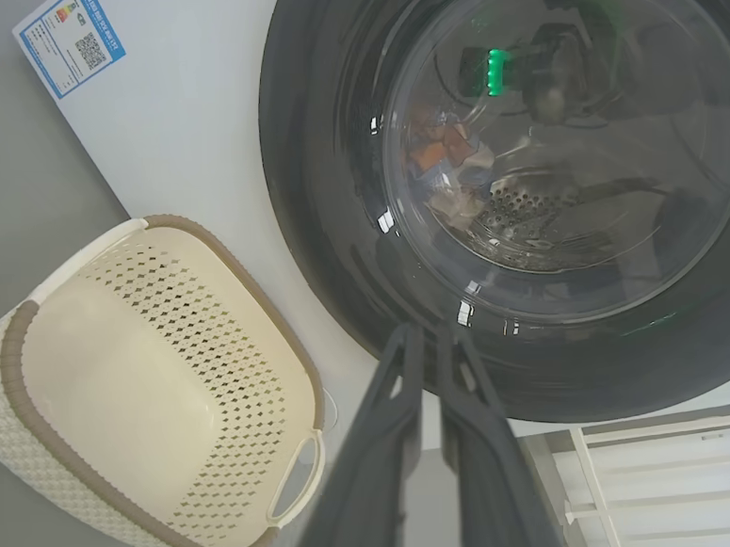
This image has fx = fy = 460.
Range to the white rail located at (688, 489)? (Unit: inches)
approximately 54.3 inches
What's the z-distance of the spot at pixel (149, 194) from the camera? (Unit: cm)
approximately 52.8 centimeters
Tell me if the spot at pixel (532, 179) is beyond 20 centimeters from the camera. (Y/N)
Y
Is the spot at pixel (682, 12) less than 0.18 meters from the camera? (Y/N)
N
